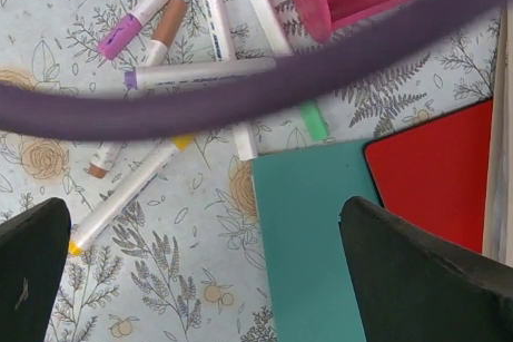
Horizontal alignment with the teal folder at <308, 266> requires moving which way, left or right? right
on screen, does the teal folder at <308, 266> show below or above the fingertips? below
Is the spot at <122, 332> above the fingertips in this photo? no
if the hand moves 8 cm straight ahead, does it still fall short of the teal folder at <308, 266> no
